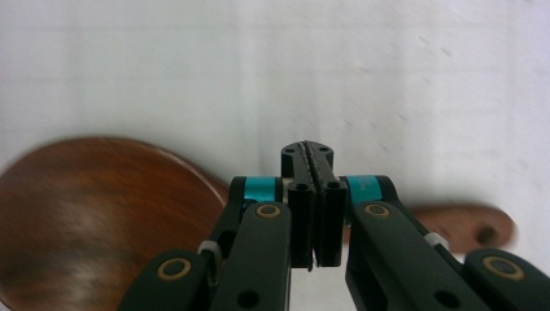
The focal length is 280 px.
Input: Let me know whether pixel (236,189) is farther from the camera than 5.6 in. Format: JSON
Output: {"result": false}
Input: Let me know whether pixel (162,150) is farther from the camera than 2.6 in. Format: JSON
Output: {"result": true}
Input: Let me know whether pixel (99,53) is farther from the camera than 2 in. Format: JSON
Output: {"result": true}
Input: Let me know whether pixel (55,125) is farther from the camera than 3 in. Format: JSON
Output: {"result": true}
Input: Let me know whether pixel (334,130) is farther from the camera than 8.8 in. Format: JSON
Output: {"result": false}
